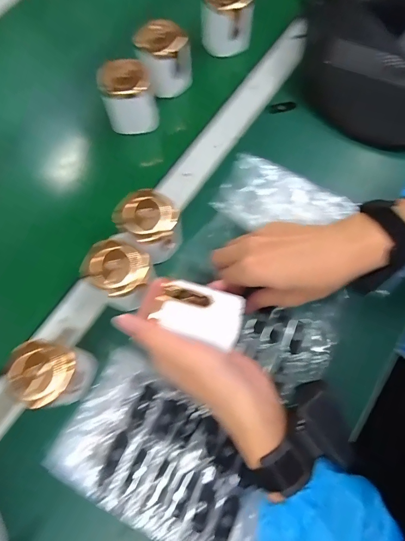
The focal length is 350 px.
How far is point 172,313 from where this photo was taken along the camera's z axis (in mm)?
295

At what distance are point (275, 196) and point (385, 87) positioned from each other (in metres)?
0.21

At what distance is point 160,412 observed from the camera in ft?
1.09

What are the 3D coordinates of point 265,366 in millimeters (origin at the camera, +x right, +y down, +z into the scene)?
(68, 103, 379)

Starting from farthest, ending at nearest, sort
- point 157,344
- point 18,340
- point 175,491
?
point 18,340 → point 175,491 → point 157,344

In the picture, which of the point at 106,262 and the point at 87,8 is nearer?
the point at 106,262

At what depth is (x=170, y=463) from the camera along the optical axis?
32.0cm

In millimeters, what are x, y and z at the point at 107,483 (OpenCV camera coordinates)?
(-85, 191, 317)

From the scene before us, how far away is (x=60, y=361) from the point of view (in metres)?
0.32

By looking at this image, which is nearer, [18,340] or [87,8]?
[18,340]

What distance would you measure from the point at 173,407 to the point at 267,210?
235 mm

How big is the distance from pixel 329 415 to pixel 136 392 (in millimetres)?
178

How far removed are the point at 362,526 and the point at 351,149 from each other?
425mm

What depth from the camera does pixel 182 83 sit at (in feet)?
1.62

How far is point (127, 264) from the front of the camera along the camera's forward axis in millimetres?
355

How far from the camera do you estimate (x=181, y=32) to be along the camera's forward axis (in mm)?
462

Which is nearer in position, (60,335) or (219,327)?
(219,327)

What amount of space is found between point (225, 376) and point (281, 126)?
1.181ft

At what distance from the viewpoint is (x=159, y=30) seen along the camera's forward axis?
1.567ft

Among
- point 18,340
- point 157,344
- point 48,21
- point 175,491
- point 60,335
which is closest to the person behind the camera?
point 157,344

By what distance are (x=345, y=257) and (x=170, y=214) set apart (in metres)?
0.18

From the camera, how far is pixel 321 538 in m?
0.25

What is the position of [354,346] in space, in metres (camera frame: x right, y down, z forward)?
(0.170, 0.085, 0.394)
